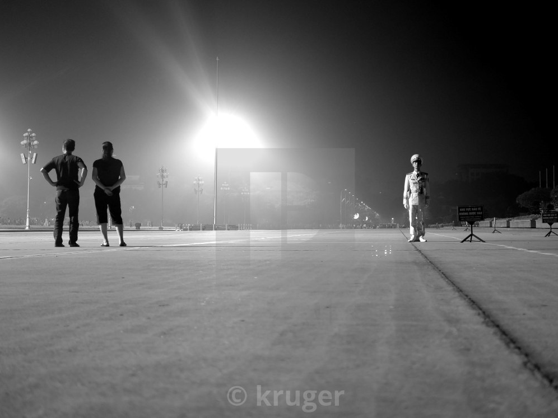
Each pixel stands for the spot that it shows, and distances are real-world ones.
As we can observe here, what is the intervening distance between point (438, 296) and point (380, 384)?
6.66ft

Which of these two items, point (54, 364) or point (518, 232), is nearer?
point (54, 364)

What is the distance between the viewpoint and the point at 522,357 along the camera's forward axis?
74.1 inches

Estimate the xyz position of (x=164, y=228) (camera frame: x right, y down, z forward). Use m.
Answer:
(-14.73, 2.45, 72.56)

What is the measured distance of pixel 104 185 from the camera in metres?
10.3

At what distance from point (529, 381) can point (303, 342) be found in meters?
0.84

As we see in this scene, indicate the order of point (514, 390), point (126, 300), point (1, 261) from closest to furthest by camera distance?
point (514, 390) → point (126, 300) → point (1, 261)

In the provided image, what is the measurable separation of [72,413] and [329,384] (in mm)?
688

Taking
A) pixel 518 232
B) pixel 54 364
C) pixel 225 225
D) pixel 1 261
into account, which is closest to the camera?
pixel 54 364

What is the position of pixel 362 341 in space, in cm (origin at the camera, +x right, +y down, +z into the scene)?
(32, 51, 218)

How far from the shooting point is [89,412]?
1.39 meters

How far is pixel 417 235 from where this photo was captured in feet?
44.8

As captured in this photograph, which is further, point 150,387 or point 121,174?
point 121,174

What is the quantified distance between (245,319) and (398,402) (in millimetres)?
1344

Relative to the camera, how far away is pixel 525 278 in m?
4.62

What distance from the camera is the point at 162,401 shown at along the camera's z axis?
57.7 inches

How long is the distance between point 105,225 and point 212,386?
9326 millimetres

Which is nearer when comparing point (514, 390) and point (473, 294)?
point (514, 390)

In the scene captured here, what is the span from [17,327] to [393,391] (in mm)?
1735

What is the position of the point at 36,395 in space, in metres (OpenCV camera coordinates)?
(-0.65, 0.50, 1.51)

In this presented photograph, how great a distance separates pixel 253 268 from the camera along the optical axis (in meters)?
5.59

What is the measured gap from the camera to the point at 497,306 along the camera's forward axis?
305 centimetres

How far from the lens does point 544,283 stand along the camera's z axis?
427cm
